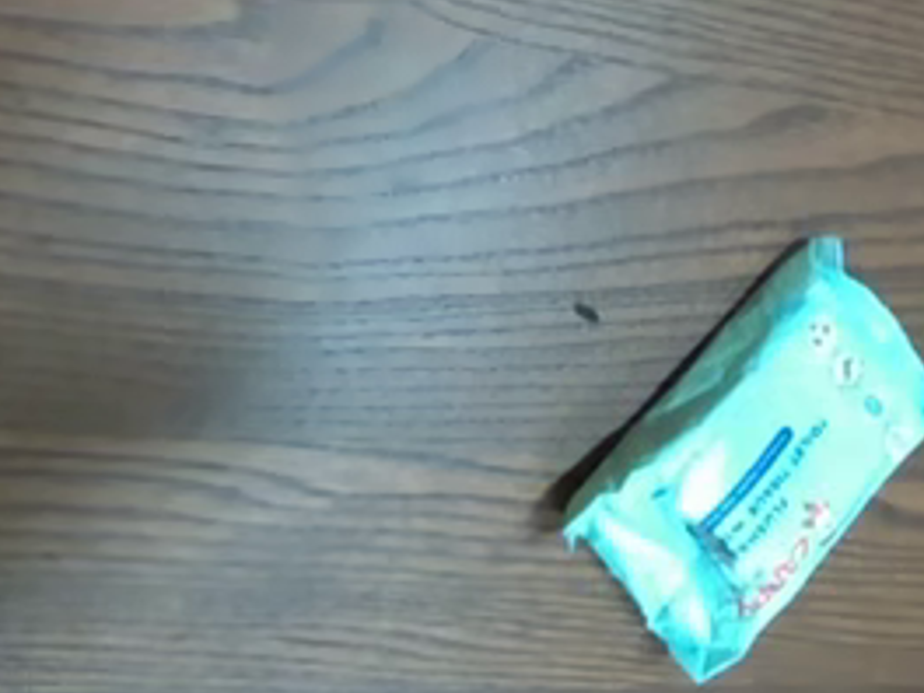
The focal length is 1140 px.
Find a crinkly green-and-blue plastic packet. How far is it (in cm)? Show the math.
Pixel: (747, 470)
Edges: (634, 598), (891, 317)
Size in the image = √((891 - 634)² + (598 - 317)²) = 381 px
Physical size ≈ 12.0 cm
Depth = focal length × physical size / size in the image = 1140 × 12.0 / 381 = 35.9 cm
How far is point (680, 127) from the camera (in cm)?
35.0
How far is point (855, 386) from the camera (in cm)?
35.3
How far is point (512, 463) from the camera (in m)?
0.342
